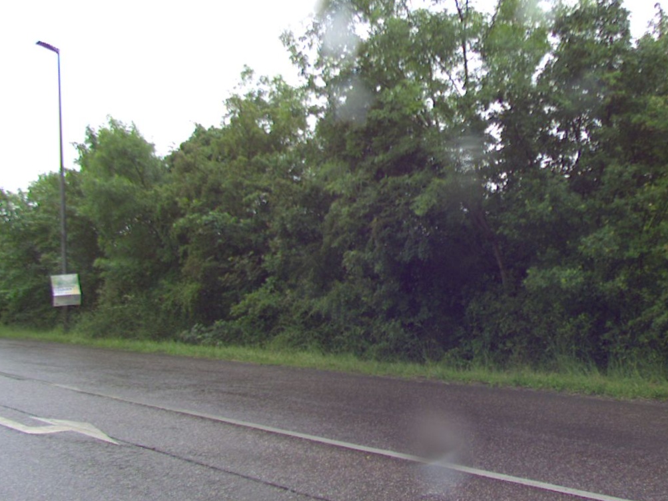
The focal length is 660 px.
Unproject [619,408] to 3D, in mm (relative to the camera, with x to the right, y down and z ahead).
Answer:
(3816, 2048, 8420)

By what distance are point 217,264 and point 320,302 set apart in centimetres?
524

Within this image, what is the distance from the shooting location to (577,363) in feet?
35.0

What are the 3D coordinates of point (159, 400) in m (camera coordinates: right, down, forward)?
(-2.51, 2.13, 9.95)

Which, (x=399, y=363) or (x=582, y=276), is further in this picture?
(x=399, y=363)

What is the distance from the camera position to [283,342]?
15920 millimetres

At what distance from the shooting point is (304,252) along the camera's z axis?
16.8 meters

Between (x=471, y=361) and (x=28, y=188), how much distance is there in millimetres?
26304

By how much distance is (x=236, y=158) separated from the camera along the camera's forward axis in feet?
74.4

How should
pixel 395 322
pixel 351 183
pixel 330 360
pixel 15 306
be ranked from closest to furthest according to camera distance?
pixel 351 183
pixel 330 360
pixel 395 322
pixel 15 306

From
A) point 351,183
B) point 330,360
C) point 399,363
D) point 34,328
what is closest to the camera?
point 351,183

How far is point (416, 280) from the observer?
15.9m

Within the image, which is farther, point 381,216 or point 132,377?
point 381,216

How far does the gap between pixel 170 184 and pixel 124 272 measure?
3244 millimetres

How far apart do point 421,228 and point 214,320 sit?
950 centimetres

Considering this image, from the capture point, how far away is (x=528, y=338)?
1159 cm

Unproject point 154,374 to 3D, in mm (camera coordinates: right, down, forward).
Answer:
(-3402, 2333, 13158)

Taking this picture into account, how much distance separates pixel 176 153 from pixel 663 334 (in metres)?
18.8

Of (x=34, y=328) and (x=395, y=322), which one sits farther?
(x=34, y=328)

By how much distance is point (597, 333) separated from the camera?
11299mm

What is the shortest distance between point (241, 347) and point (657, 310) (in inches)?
464

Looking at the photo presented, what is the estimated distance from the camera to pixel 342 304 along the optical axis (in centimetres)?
1486

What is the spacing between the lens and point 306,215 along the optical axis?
56.8ft
